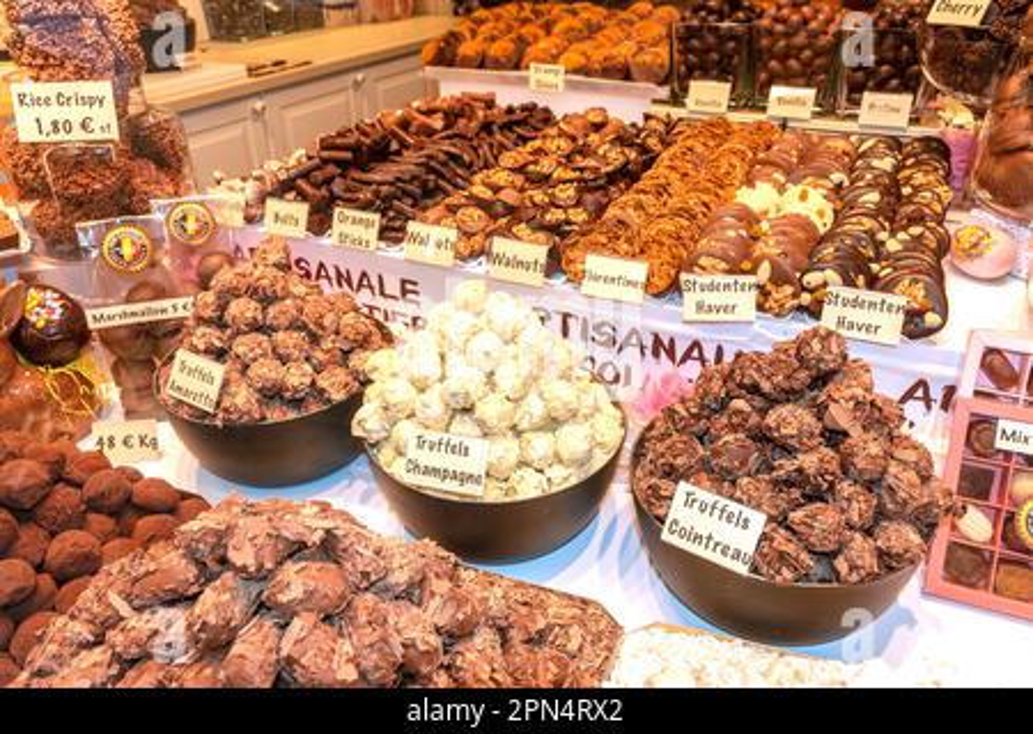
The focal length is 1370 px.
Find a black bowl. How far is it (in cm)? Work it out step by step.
Location: (765, 595)
Opposite edges: (650, 560), (873, 620)
Size in pixels = √((873 - 650)² + (620 - 560)²) = 231 px
Real size ≈ 16.8 cm
Depth = focal length × real size / size in pixels = 1370 × 16.8 / 231 = 99.6 cm
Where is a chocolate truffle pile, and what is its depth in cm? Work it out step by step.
Location: (313, 613)
Opposite edges: (60, 618), (620, 631)
Size in pixels = √((620 - 60)² + (631 - 618)²) = 560 px
Real size ≈ 36.4 cm
Depth = focal length × real size / size in pixels = 1370 × 36.4 / 560 = 89.0 cm
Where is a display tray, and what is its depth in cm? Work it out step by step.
Location: (563, 102)
Opposite edges: (425, 76), (666, 97)
Size in pixels = √((666 - 425)² + (97 - 76)²) = 242 px
Real size ≈ 34.2 cm
Depth = focal length × real size / size in pixels = 1370 × 34.2 / 242 = 193.6 cm
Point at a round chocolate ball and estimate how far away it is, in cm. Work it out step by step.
Location: (51, 326)
Opposite edges: (44, 285), (58, 365)
Size in pixels = √((58 - 44)² + (365 - 285)²) = 81 px
Real size ≈ 7.6 cm
Depth = focal length × real size / size in pixels = 1370 × 7.6 / 81 = 128.5 cm
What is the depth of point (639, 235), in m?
1.321
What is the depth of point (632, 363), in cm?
133.9
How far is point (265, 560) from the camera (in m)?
0.880
